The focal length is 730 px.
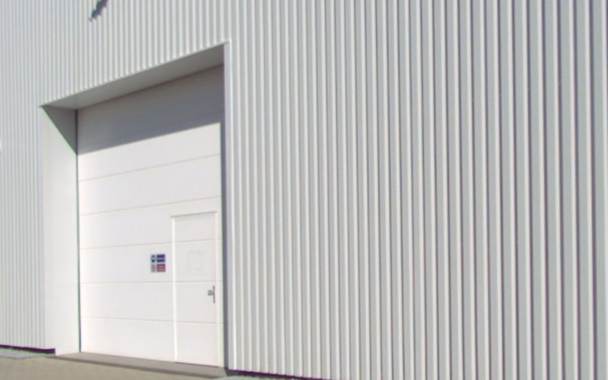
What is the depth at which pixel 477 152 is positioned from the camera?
7225 mm

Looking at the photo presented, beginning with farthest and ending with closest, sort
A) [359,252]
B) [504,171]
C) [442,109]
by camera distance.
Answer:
[359,252], [442,109], [504,171]

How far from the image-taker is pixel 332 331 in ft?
27.4

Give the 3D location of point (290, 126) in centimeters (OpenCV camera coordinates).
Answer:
(-16, -73, 900)

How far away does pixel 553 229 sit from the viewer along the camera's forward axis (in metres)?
6.57

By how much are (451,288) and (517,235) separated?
89 cm

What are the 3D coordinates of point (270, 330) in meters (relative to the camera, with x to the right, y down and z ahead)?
(-0.41, 1.70, 8.99)

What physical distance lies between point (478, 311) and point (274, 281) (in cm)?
286

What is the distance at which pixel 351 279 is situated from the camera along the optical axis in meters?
8.19

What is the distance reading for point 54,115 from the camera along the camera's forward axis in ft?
44.5

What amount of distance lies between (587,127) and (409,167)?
1905 mm

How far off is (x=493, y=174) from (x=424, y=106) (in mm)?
1099

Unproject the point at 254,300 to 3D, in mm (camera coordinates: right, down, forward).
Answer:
(-633, 1363, 9240)

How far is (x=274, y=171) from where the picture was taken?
30.2ft

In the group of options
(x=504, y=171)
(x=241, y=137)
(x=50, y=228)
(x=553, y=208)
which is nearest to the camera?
(x=553, y=208)

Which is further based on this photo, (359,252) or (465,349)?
(359,252)

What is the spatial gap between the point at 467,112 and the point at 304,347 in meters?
3.31

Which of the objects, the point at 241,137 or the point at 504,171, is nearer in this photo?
the point at 504,171

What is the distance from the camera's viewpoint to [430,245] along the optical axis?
7.47m

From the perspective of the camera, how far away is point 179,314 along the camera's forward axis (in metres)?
11.3

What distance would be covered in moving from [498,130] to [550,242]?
117cm

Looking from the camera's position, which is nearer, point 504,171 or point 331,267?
point 504,171

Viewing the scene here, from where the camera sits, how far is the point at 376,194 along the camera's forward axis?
26.4 ft
